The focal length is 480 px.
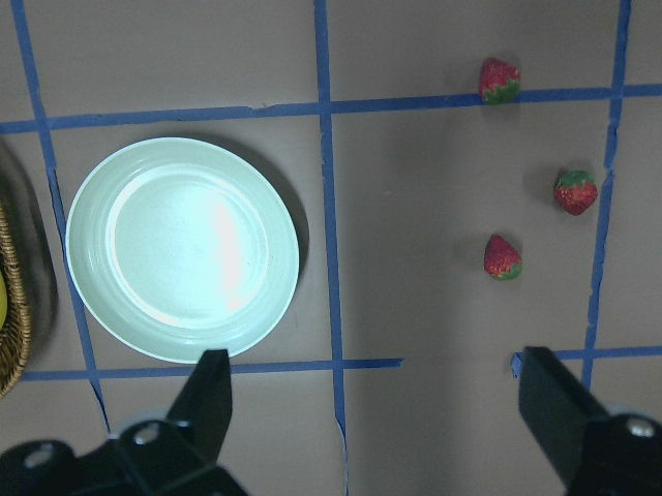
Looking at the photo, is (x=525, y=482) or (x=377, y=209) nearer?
(x=377, y=209)

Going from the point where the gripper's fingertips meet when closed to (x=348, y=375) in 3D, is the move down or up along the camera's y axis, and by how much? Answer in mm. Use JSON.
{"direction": "down", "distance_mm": 87}

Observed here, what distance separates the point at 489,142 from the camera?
1.331 feet

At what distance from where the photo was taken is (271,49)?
386mm

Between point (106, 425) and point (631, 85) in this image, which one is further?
point (106, 425)

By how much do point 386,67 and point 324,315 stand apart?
0.734ft

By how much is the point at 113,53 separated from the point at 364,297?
29.4 cm

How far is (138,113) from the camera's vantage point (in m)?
0.40

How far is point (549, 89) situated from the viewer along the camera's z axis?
393 mm

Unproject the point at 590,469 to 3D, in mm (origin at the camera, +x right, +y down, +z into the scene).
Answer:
(45, 40, 86)

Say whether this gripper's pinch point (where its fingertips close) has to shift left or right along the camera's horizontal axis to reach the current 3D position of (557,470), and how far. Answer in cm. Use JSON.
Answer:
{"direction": "right", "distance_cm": 4.3}

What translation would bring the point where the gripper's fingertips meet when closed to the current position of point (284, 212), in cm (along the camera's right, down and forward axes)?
(-5.6, -6.7, 24.0)

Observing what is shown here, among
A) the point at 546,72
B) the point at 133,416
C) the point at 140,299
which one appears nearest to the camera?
the point at 546,72

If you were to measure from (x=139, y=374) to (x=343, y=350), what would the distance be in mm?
200

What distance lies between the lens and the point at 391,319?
45.1cm

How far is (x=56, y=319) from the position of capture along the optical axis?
0.45m

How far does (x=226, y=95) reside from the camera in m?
0.40

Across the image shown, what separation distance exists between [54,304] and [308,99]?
0.30m

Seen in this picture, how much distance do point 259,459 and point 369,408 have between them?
128mm

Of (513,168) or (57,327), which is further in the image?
(57,327)

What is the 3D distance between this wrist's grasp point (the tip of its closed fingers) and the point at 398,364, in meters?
0.32

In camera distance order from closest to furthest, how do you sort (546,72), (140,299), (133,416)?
1. (546,72)
2. (140,299)
3. (133,416)

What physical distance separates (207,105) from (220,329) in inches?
7.76

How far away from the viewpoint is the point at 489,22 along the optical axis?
0.38 metres

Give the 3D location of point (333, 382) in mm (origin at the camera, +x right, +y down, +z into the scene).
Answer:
(-6, 133, 470)

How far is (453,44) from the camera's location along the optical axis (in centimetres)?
38.5

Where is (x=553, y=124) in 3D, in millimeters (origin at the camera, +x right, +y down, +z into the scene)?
(178, -101, 401)
